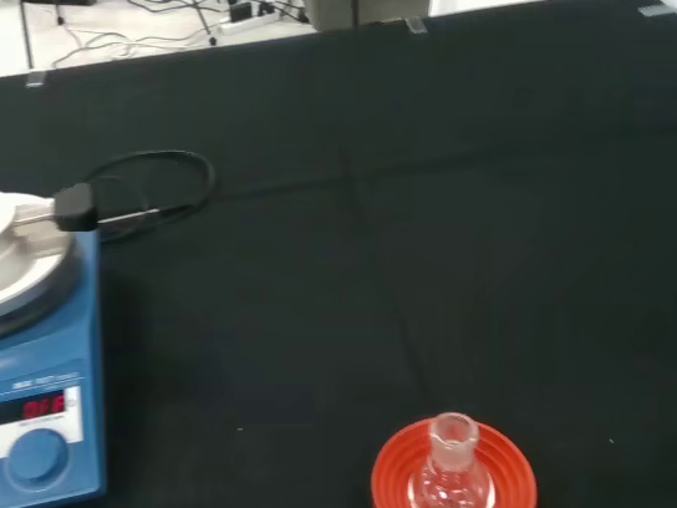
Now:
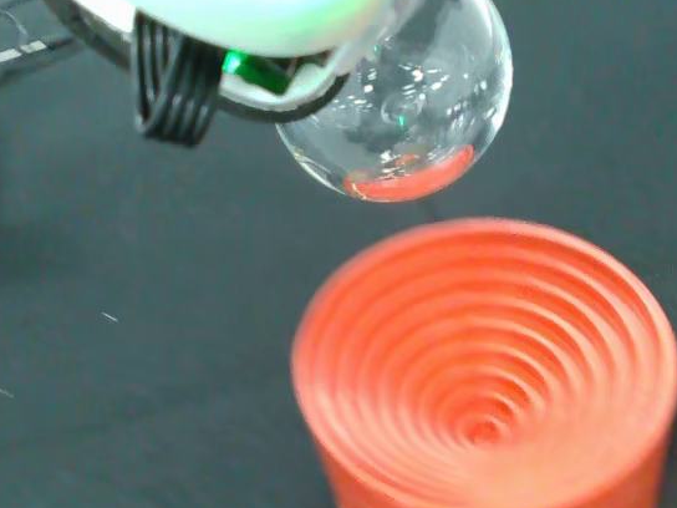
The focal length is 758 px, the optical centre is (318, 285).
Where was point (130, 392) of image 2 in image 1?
[261, 477]
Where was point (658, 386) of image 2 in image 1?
out of view
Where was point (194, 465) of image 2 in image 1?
out of view
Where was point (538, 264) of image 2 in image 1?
[482, 441]
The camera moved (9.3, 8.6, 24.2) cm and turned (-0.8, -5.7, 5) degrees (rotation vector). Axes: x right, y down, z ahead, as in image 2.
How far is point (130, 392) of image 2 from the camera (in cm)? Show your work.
Same point in image 1: (261, 477)
Lens distortion: small
With the camera's turn undone = (261, 477) rotated by (0.8, 5.7, -5) degrees = (353, 466)
Shift in x = 353 - 130 = 223 px
Pixels from centre = 353 - 318 = 35 px
Depth = (focal length × move right - pixels from centre × move ahead) / shift = (758 × 9.3 - 35 × 24.2) / 223 = (7049.4 - 847) / 223 = 6202.4 / 223 = 27.8 cm
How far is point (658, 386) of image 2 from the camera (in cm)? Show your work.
Same point in image 1: out of view, so can't triangulate
Depth by eye ≈ 18.1 cm
